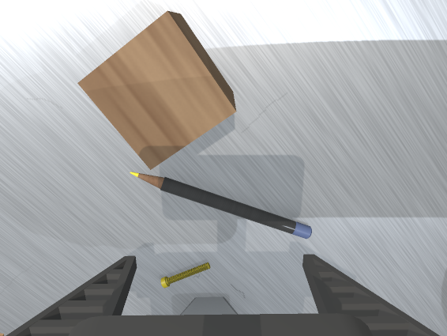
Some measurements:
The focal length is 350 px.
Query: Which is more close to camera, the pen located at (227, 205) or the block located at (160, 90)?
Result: The block sits closer.
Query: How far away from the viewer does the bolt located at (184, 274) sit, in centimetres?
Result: Depth: 20.2 centimetres.
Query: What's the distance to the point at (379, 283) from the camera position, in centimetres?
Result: 21.0 centimetres.
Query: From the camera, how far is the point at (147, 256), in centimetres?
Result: It's roughly 20.2 centimetres from the lens.
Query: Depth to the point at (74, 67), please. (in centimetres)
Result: Roughly 16.2 centimetres.
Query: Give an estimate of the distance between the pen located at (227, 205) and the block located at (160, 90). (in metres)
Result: Around 0.078 metres, point to point.
